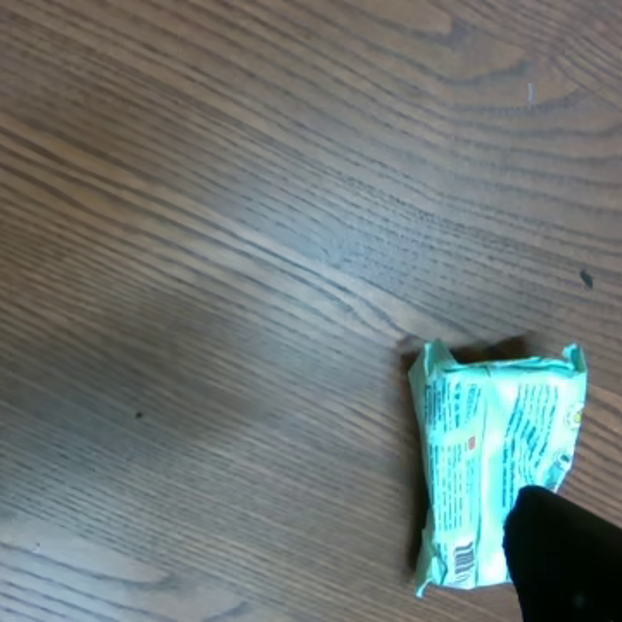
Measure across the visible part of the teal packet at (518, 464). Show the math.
Real size ≈ 6.6 cm
Opposite edges: (426, 468), (571, 462)
Apparent size = √((571 - 426)² + (468 - 462)²) = 145 px
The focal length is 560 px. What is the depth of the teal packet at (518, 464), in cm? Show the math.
Distance from the camera = focal length · real size / apparent size = 560 · 6.6 / 145 = 25.5 cm
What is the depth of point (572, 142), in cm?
25.8
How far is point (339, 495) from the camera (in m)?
0.27
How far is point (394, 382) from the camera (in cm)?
26.4
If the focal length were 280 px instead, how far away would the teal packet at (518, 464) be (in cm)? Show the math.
Distance from the camera = focal length · real size / apparent size = 280 · 6.6 / 145 = 12.7 cm
